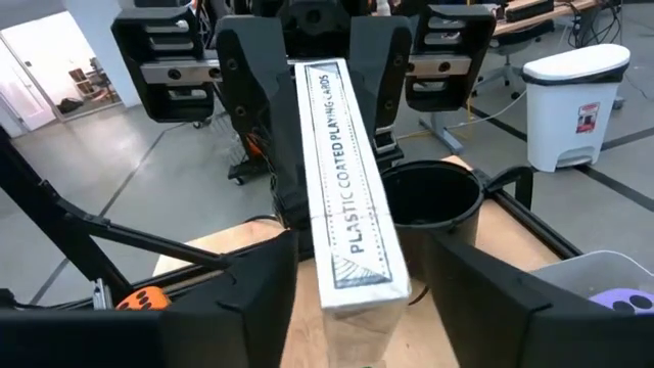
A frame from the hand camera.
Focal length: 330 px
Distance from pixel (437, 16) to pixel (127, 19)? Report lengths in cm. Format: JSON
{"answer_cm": 14.4}
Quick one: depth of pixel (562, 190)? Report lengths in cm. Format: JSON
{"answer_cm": 180.5}
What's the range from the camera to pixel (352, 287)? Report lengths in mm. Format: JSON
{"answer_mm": 67}
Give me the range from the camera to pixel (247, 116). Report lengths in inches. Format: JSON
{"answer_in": 6.6}
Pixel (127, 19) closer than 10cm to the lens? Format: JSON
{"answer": false}
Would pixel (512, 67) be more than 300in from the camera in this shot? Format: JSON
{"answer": false}
